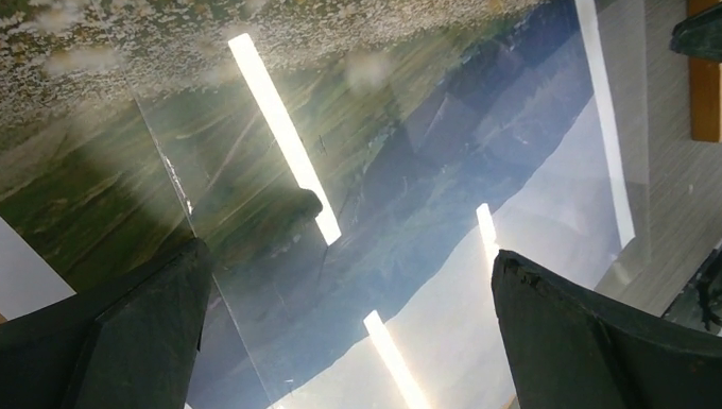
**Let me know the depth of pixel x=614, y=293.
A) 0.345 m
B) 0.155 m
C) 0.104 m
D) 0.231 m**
A) 0.345 m

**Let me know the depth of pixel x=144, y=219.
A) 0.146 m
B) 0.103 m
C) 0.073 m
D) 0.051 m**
A) 0.146 m

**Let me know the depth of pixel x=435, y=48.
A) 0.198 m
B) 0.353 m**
A) 0.198 m

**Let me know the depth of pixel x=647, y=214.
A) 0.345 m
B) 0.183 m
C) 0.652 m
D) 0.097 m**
A) 0.345 m

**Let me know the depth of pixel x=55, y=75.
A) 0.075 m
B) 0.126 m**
B) 0.126 m

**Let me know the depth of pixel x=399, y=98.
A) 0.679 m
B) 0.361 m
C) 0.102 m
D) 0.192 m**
D) 0.192 m

